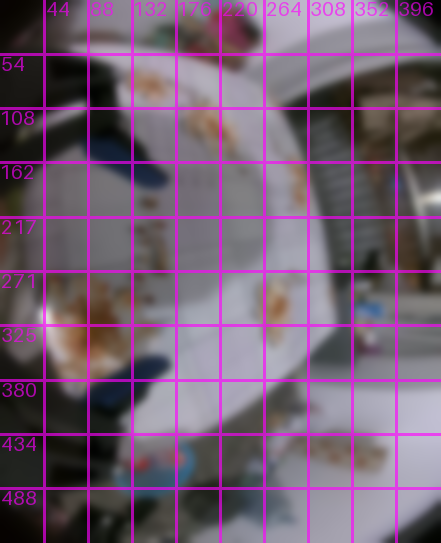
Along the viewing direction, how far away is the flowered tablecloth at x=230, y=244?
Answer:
27.0 centimeters
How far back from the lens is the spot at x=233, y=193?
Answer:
28.7 centimeters
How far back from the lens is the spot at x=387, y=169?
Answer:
150.2 centimeters
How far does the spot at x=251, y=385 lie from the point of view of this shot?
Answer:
26.9 centimeters
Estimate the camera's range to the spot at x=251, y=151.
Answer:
33.6 centimeters
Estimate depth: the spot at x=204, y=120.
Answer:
26.5 centimeters
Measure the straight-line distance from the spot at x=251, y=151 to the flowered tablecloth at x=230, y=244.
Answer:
20.2 centimeters
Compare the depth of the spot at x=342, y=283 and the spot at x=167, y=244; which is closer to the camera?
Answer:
the spot at x=167, y=244
